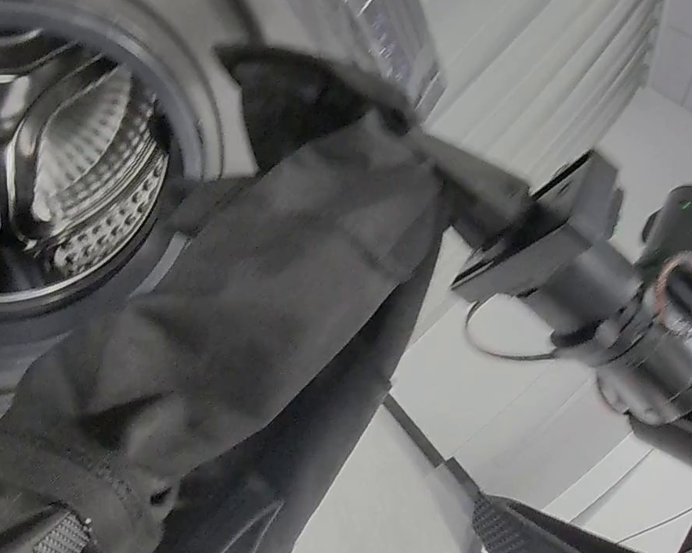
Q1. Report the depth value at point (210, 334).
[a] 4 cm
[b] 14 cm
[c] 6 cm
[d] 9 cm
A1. [b]

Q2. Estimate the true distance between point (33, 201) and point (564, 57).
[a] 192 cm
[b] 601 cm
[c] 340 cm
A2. [a]

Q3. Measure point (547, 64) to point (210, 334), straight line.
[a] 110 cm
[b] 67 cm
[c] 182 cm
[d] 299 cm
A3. [c]

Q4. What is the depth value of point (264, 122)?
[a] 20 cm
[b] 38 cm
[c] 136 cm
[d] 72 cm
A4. [a]

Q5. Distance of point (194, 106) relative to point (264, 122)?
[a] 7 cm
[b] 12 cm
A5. [b]

